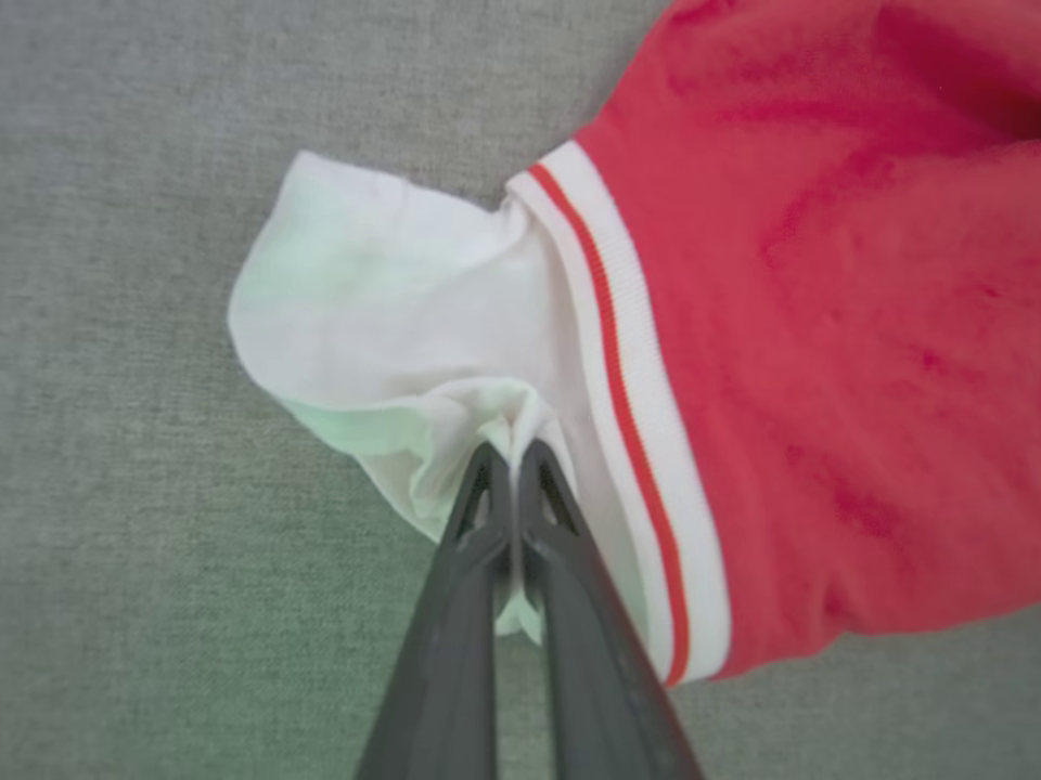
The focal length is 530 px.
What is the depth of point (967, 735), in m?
0.125
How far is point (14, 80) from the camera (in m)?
0.105
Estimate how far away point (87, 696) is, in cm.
9.6
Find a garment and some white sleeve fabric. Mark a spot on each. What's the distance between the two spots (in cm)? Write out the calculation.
Garment: pixel (864, 220), depth: about 12.5 cm
White sleeve fabric: pixel (402, 312), depth: about 10.8 cm
Difference across the image: about 10.9 cm
Depth difference = 12.5 - 10.8 = 1.7 cm
Total distance = sqrt(difference across the image^2 + depth difference^2) = sqrt(10.9^2 + 1.7^2) = 11.0 cm
